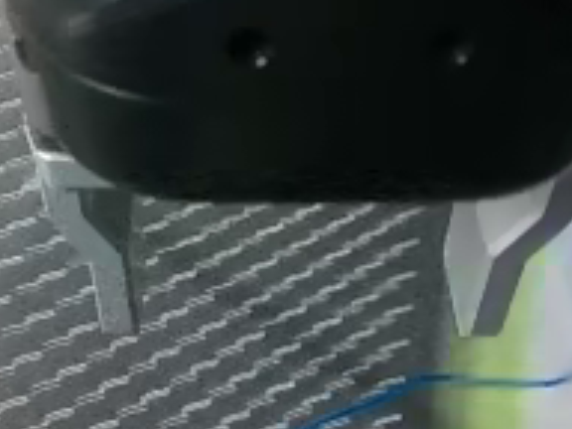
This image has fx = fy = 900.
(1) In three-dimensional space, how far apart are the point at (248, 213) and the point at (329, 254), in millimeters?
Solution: 48 mm
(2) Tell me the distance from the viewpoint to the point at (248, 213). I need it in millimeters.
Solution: 464 mm
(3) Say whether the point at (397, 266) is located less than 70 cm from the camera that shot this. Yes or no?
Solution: Yes
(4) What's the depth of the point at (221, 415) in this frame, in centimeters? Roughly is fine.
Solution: 41 cm
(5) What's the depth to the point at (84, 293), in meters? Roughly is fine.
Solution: 0.41 m
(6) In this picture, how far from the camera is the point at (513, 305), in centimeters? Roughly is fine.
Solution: 52 cm
